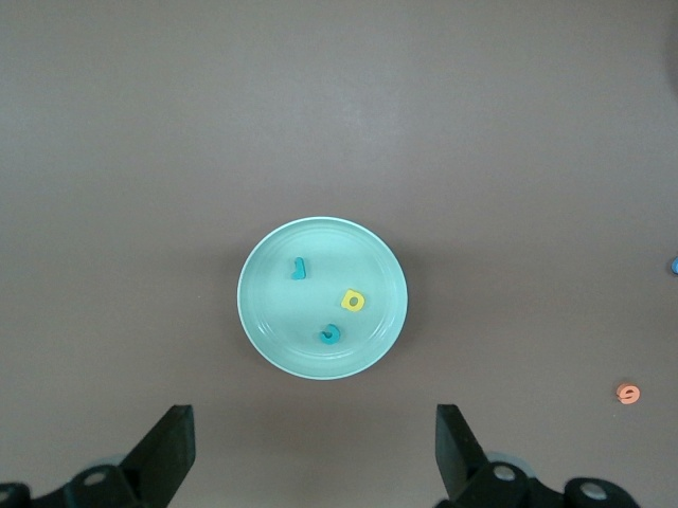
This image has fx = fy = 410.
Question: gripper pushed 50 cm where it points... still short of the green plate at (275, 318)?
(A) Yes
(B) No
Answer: (B)

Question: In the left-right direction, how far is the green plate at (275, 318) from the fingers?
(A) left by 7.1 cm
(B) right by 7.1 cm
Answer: (A)

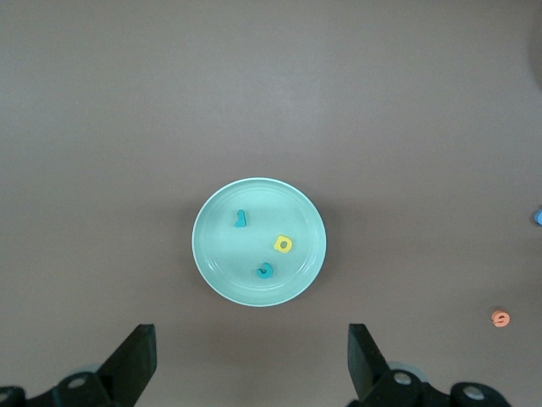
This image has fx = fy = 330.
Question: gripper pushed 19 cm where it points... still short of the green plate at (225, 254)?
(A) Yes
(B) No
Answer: (A)

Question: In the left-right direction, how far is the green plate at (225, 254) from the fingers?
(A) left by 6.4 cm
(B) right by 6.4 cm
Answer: (A)

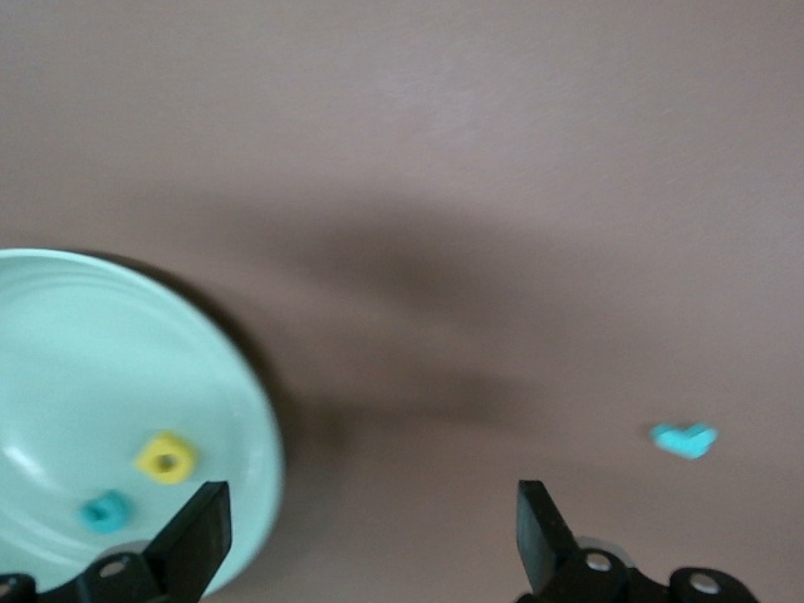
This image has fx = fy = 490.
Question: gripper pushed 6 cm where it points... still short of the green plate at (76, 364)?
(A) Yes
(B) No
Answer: (A)

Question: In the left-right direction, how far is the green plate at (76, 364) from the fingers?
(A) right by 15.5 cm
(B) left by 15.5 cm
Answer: (B)

